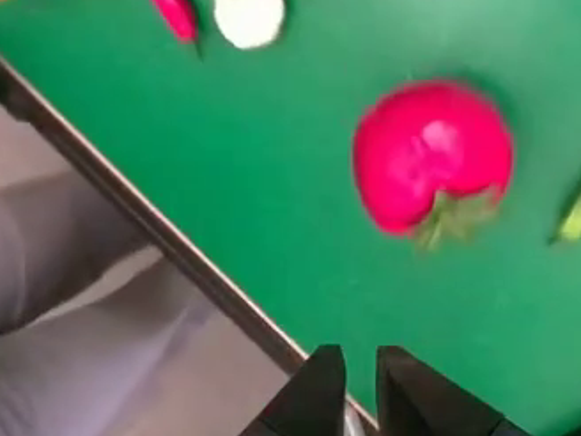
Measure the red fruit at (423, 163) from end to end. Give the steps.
Real size ≈ 6.5 cm
Edges: (357, 186), (509, 135)
Size in the image = √((509 − 357)² + (186 − 135)²) = 160 px
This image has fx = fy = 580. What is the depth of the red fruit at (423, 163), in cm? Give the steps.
Depth = focal length × real size / size in the image = 580 × 6.5 / 160 = 23.6 cm
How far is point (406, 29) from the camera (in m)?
0.273
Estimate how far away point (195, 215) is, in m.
0.370
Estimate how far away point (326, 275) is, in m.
0.352
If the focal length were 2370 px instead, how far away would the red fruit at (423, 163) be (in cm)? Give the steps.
Depth = focal length × real size / size in the image = 2370 × 6.5 / 160 = 96.3 cm
